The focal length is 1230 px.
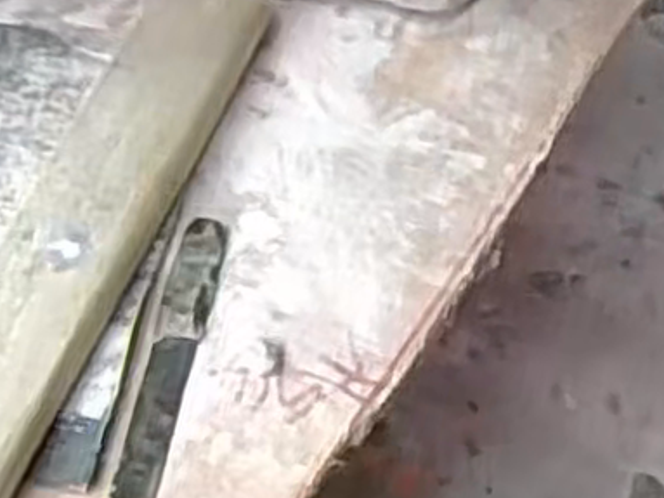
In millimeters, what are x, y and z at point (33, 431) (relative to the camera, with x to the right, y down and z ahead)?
(-78, 48, 324)

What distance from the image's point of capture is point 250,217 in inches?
14.88

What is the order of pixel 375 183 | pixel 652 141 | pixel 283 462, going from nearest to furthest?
pixel 283 462 < pixel 375 183 < pixel 652 141

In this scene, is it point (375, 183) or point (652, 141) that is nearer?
point (375, 183)

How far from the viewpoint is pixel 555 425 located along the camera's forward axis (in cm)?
63.2

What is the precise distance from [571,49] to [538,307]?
0.28m

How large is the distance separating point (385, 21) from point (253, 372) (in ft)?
0.46

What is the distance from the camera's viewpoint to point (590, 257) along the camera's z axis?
0.69 meters

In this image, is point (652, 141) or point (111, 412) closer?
point (111, 412)

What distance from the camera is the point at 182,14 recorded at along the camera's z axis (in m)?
0.41

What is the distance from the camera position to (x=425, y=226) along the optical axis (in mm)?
376

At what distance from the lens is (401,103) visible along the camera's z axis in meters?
0.40

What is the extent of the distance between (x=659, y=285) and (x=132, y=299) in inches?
15.67

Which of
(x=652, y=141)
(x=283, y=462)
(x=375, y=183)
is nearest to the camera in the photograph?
(x=283, y=462)

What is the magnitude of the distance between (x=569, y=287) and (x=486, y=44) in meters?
0.28

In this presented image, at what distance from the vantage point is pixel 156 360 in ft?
1.15

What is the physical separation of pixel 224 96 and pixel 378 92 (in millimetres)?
50

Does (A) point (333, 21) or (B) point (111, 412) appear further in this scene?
(A) point (333, 21)

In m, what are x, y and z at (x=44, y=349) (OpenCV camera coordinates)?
(-0.078, 0.027, 0.333)

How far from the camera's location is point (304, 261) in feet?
1.21

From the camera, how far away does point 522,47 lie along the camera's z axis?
41.4 centimetres

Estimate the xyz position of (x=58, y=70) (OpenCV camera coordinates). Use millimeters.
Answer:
(-90, -59, 408)
